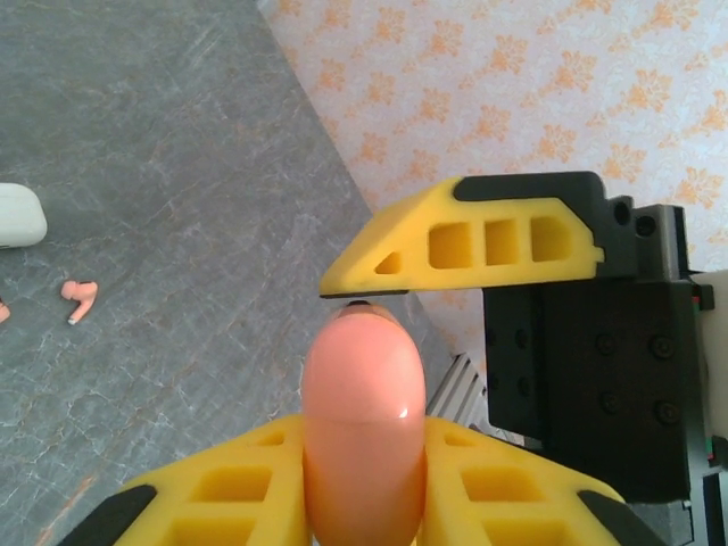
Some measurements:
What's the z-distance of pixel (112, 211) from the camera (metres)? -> About 0.370 metres.
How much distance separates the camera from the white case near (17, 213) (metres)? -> The depth is 0.294 metres.
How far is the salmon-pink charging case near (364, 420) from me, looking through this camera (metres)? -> The depth is 0.067 metres.
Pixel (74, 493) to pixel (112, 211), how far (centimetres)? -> Around 21.3 centimetres.
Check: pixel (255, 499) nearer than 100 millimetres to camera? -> Yes.
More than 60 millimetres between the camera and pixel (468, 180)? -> Yes.
